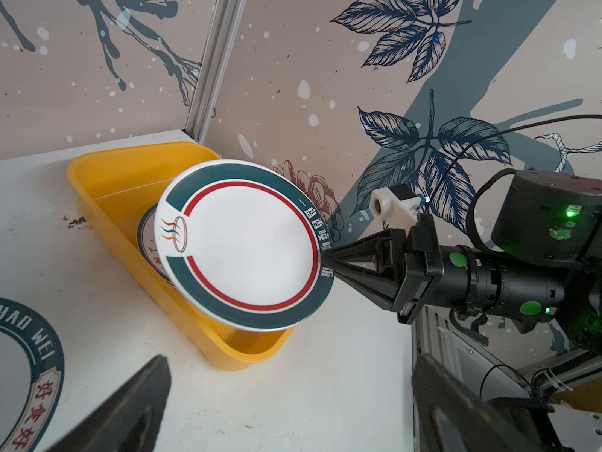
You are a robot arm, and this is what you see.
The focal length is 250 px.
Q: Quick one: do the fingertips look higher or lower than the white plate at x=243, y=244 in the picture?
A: In the picture, the fingertips appear lower than the white plate at x=243, y=244.
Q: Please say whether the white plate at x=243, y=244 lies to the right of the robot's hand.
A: No
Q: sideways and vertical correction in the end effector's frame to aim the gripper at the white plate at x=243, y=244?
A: You'd move 4.5cm to the left and 4.8cm down.
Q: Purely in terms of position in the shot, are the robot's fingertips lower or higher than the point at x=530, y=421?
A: The robot's fingertips are higher in the shot.
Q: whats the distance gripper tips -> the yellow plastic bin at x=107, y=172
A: Estimated at 40.7cm.
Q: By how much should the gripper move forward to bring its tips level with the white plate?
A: Around 16.0cm to go.
